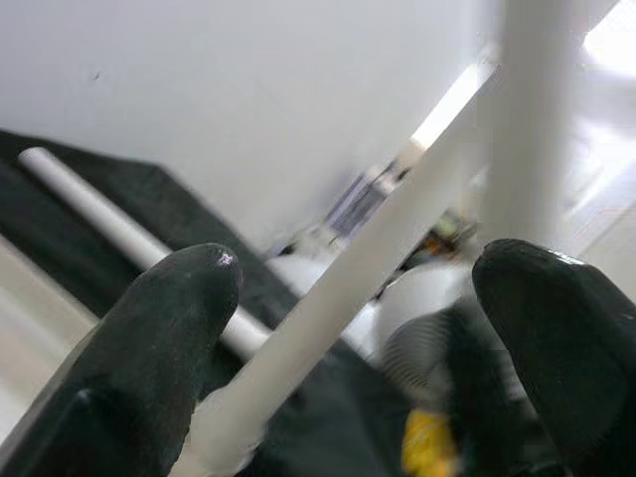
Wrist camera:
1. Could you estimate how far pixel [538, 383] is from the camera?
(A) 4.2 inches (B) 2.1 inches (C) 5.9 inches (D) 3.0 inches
(D) 3.0 inches
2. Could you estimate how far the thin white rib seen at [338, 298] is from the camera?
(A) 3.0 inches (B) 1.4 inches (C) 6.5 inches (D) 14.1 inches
(C) 6.5 inches
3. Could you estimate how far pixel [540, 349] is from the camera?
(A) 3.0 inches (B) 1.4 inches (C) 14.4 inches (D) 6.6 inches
(A) 3.0 inches
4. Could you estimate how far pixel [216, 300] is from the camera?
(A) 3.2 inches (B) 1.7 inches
(A) 3.2 inches
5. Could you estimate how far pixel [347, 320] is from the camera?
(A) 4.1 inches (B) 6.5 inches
(B) 6.5 inches
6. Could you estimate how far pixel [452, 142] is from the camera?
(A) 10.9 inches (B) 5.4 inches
(B) 5.4 inches
